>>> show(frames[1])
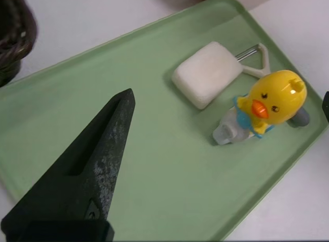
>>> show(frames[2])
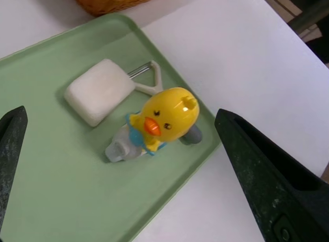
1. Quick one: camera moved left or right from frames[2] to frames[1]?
left
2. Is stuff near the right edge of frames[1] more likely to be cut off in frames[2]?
no
